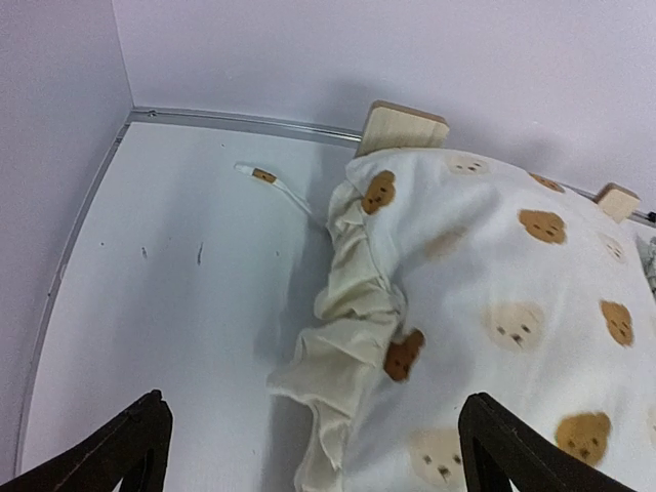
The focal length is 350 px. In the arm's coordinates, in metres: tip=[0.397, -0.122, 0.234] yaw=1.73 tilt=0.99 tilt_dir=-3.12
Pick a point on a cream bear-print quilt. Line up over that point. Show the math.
Cream bear-print quilt: at (479, 279)
Spot straight below the gripper: (266, 424)
Gap right in the picture ~ 0.108 m
Gap up in the picture ~ 0.077 m
Picture right, in the arm's axes = (cos(yaw), sin(yaw)) = (cos(1.73), sin(1.73)) = (-0.159, 0.987)
Picture up, in the arm's axes = (-sin(yaw), cos(yaw)) = (-0.987, -0.159)
Move = gap right * picture right + gap up * picture up = 0.108 * (-0.159, 0.987) + 0.077 * (-0.987, -0.159) = (-0.093, 0.094) m
Target = tip + move = (0.397, -0.122) + (-0.093, 0.094) = (0.304, -0.028) m
Distance to move = sqrt((-0.093)**2 + 0.094**2) = 0.132 m
Lined up to begin with (within 0.02 m)? 0.132 >= 0.02, so no
